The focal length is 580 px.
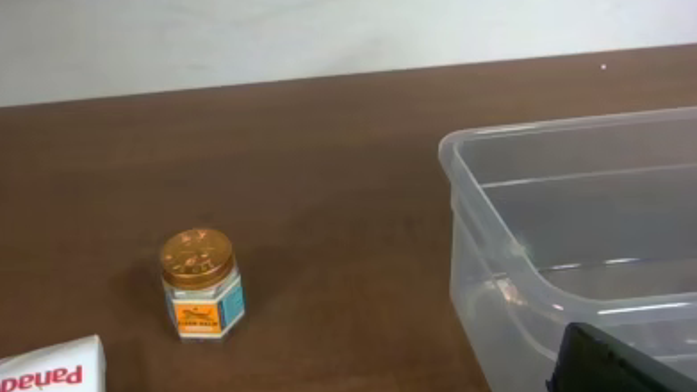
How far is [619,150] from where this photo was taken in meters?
0.329

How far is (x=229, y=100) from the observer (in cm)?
57.7

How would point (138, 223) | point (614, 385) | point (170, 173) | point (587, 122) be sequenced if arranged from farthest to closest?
1. point (170, 173)
2. point (138, 223)
3. point (587, 122)
4. point (614, 385)

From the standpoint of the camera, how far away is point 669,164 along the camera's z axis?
1.113 ft

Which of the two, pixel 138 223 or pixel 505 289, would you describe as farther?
pixel 138 223

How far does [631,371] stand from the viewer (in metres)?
0.083

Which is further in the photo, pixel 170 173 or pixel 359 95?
pixel 359 95

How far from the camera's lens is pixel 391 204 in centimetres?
42.9

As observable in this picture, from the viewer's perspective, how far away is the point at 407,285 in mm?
361

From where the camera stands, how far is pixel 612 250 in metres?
0.368

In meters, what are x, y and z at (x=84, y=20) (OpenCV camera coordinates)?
(-0.262, -0.174, 0.538)

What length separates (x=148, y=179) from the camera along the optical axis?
0.458m

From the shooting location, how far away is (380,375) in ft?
1.007

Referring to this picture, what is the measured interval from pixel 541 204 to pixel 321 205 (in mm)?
154

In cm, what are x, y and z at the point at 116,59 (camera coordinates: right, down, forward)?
(-23.9, -14.0, 56.7)

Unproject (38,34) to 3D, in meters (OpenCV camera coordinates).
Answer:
(-0.310, -0.161, 0.536)

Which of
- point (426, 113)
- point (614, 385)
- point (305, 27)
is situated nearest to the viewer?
point (614, 385)

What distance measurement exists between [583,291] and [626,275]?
0.032 m

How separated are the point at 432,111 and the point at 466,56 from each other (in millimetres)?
127

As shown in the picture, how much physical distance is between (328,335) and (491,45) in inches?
16.60

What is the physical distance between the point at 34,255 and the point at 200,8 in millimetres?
297

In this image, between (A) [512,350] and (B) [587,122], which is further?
(B) [587,122]

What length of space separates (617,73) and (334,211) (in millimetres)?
364
